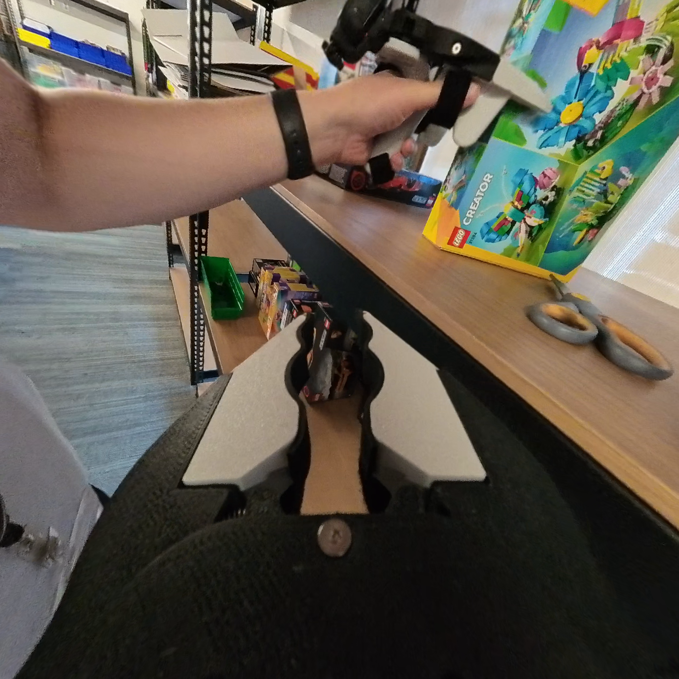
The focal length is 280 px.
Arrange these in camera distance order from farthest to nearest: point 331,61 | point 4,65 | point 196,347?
point 196,347, point 331,61, point 4,65

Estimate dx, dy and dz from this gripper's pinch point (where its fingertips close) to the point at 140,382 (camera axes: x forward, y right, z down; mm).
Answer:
(1295, -1010, 232)

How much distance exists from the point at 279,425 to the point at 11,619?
6.57 inches

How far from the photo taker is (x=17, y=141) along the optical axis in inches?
7.89

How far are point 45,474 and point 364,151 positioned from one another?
34.6 centimetres

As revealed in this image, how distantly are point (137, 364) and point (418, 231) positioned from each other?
66.20 inches

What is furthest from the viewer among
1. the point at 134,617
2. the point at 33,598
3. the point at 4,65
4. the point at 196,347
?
the point at 196,347

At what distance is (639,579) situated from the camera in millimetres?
102

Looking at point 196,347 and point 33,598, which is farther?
point 196,347

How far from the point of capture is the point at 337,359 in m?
0.712

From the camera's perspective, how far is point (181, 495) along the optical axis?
61 mm

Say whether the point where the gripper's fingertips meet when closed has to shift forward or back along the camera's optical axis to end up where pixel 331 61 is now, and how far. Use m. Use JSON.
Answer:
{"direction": "forward", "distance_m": 0.112}

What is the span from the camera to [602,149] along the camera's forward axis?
0.916 ft

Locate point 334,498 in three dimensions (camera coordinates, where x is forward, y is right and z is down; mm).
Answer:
(585, -11, 327)

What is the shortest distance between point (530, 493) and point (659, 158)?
16.73 inches

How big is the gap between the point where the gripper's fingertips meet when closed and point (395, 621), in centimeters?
12.5

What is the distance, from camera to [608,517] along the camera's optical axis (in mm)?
109

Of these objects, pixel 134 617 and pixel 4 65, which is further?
pixel 4 65

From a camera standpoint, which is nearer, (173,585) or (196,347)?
(173,585)

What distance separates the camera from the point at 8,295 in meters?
1.667

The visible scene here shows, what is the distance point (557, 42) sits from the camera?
23.3 centimetres

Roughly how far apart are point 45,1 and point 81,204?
6886 millimetres

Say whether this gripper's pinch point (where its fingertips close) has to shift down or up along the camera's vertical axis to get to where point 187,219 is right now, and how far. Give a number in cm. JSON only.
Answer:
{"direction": "up", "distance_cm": 63.9}

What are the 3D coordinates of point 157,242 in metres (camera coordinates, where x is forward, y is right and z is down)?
(2.705, -1.731, -0.918)

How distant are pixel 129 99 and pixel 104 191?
0.074 m

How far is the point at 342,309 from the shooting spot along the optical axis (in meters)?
0.256

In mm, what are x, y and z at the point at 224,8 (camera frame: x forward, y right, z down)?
(1887, -765, -2194)
